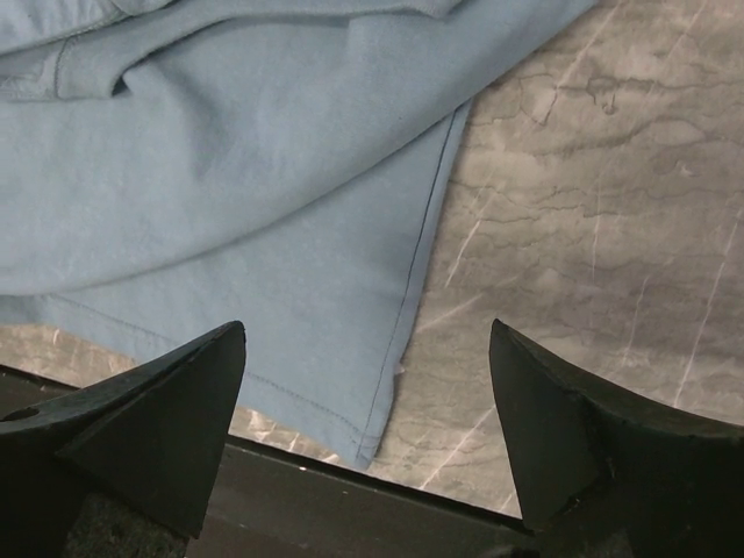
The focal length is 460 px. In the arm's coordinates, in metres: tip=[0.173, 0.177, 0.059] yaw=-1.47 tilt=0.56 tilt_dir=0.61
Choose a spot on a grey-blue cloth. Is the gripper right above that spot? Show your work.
Grey-blue cloth: at (215, 162)
Spot straight below the gripper: (405, 276)
Gap right in the image ≈ -0.085 m
Gap up in the image ≈ 0.045 m
Image right, in the arm's axes = (cos(yaw), sin(yaw)) = (cos(-1.47), sin(-1.47)) = (0.101, -0.995)
Image up, in the arm's axes = (-sin(yaw), cos(yaw)) = (0.995, 0.101)
Move = gap right · image right + gap up · image up = -0.085 · (0.101, -0.995) + 0.045 · (0.995, 0.101) = (0.036, 0.089) m
New position = tip + move = (0.173, 0.177) + (0.036, 0.089) = (0.209, 0.266) m
Length of the move = √(0.036² + 0.089²) = 0.096 m
Lined up (within 0.02 m)? 0.096 ≥ 0.02, so no
